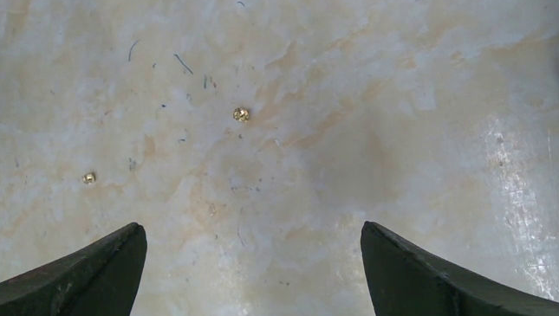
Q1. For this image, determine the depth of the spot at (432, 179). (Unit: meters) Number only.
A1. 0.247

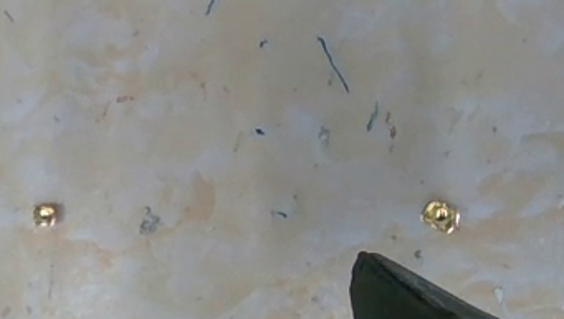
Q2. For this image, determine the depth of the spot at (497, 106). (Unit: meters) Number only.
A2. 0.271

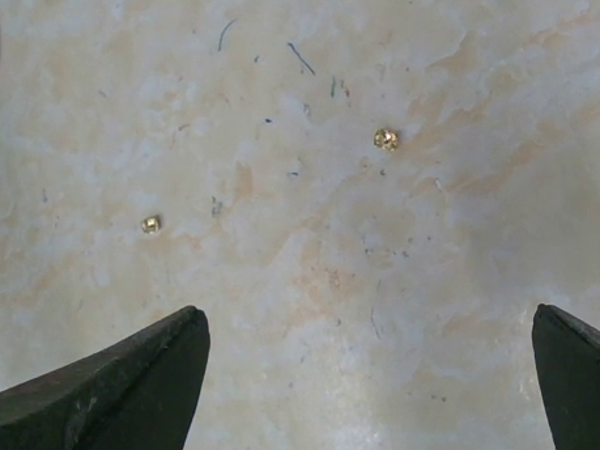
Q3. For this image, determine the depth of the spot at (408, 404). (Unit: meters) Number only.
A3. 0.287

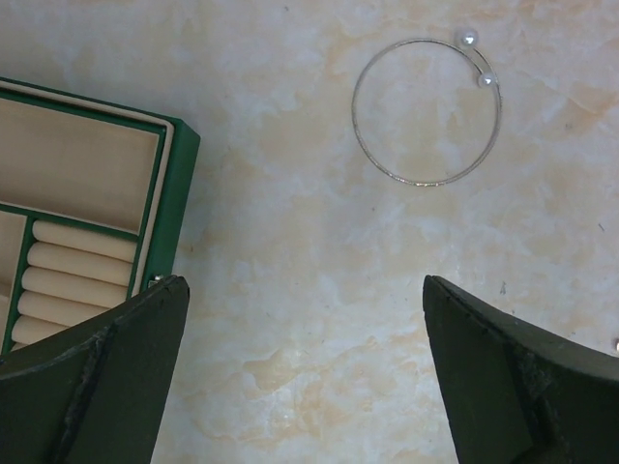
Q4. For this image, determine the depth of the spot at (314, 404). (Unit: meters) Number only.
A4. 0.319

